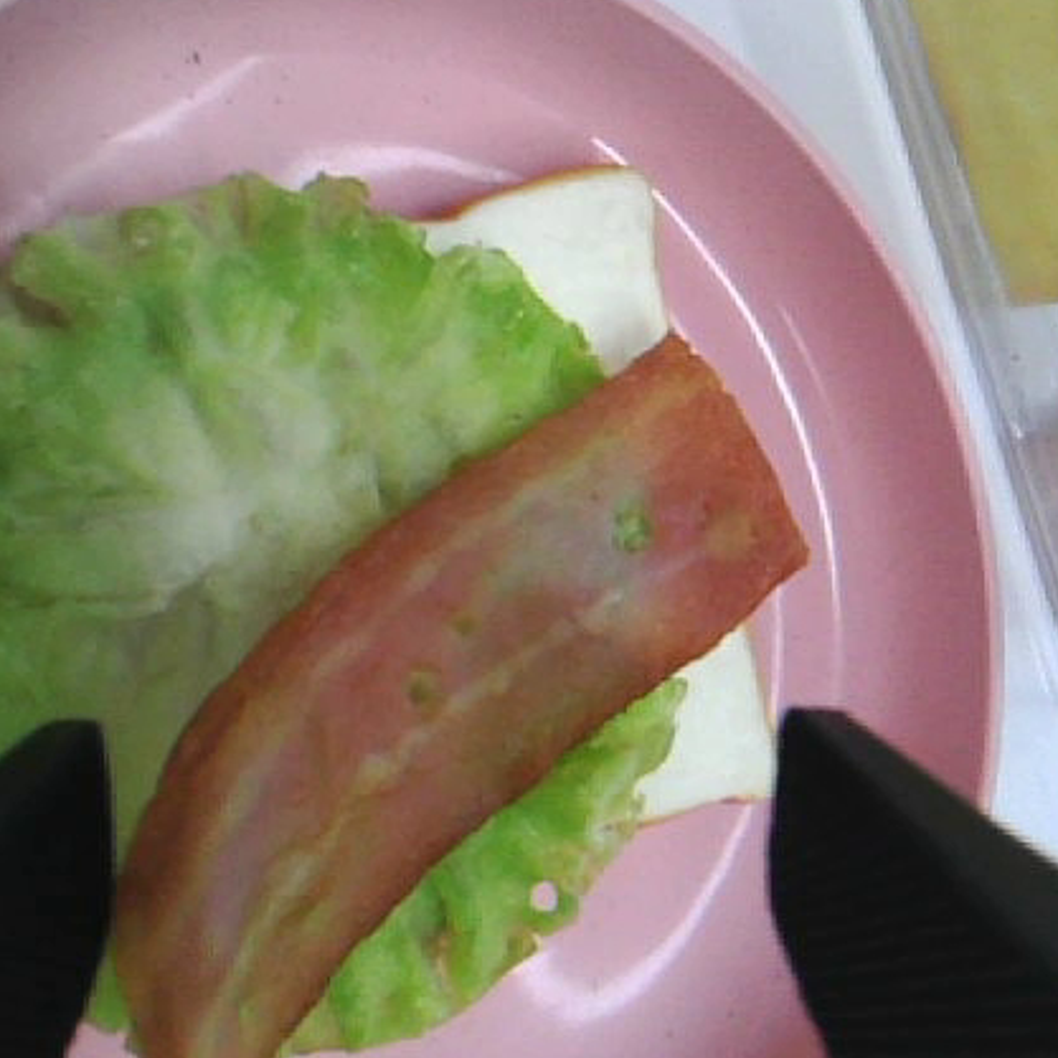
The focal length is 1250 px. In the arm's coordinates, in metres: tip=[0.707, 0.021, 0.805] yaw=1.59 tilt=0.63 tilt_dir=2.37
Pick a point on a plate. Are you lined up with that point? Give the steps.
Plate: at (437, 62)
Spot straight below the gripper: (320, 758)
Gap right in the picture: about 0.034 m
Gap up in the picture: about 0.102 m
Picture right, in the arm's axes = (cos(yaw), sin(yaw)) = (cos(1.59), sin(1.59)) = (-0.019, 1.000)
Picture up, in the arm's axes = (-sin(yaw), cos(yaw)) = (-1.000, -0.019)
Move = gap right * picture right + gap up * picture up = 0.034 * (-0.019, 1.000) + 0.102 * (-1.000, -0.019) = (-0.103, 0.032) m
New position = tip + move = (0.707, 0.021) + (-0.103, 0.032) = (0.604, 0.053) m
Length of the move = sqrt((-0.103)^2 + 0.032^2) = 0.108 m
Lined up (within 0.02 m)? 0.108 >= 0.02, so no
